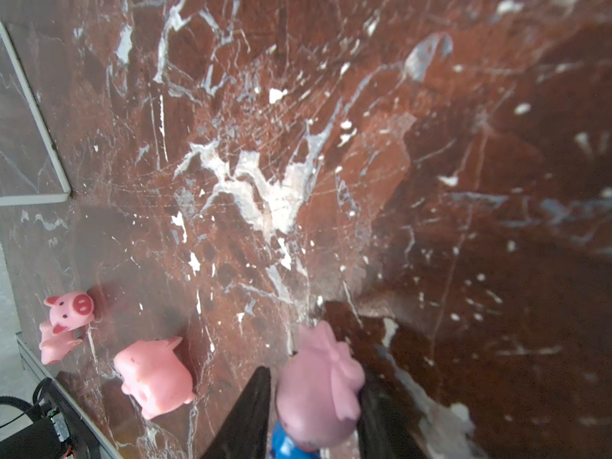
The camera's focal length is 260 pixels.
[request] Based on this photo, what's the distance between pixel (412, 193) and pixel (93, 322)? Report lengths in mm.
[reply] about 317 millimeters
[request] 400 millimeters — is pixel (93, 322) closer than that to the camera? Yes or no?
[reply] yes
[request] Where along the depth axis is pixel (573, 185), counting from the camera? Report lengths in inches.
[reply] about 2.3 inches
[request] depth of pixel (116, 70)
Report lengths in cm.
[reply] about 16.0 centimeters
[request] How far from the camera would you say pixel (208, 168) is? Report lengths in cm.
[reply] about 12.7 centimeters
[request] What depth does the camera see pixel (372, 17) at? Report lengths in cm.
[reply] about 7.6 centimeters
